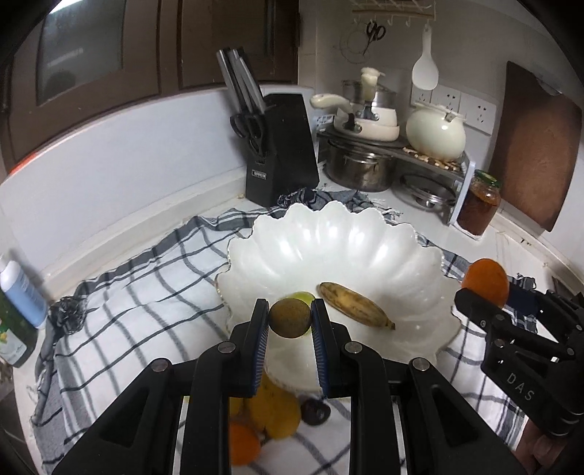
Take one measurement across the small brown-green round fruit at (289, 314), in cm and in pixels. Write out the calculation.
Physical size ≈ 2.2 cm
Opposite edges: (289, 297), (289, 338)
Apparent size = 338 - 297 = 41 px
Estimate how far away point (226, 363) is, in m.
0.065
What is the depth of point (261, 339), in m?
0.084
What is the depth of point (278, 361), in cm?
19.2
